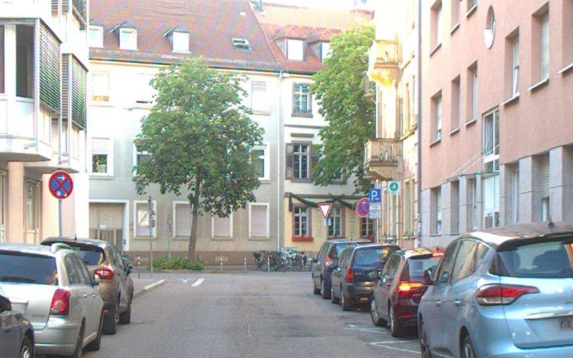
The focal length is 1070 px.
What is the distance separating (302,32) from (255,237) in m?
14.7

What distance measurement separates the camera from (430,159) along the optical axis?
34.5 m

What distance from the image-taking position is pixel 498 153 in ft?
83.0

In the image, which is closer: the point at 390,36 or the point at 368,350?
the point at 368,350

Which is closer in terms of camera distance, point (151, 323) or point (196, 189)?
point (151, 323)

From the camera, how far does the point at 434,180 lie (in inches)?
1326

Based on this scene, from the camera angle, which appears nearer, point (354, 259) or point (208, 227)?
point (354, 259)

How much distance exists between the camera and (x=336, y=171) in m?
64.5

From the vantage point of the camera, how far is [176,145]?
2287 inches

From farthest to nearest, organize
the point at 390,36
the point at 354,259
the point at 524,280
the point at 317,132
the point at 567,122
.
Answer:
the point at 317,132
the point at 390,36
the point at 354,259
the point at 567,122
the point at 524,280

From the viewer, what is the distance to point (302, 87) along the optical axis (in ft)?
230

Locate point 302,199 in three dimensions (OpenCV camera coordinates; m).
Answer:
(1.00, 1.28, 69.39)

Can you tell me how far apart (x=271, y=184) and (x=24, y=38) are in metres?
42.6

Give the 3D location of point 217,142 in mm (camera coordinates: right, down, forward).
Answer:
(-3790, -1895, 58450)

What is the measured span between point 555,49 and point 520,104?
261cm

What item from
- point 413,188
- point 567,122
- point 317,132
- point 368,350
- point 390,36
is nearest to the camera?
point 368,350

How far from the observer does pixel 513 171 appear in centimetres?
2433

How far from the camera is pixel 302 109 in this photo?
70.0 metres

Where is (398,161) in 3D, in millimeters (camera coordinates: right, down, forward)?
(4277, -644, 41050)

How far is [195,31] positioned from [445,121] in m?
40.3

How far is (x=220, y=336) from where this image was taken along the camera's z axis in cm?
1748

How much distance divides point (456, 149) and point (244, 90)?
128ft

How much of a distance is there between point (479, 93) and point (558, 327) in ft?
59.8
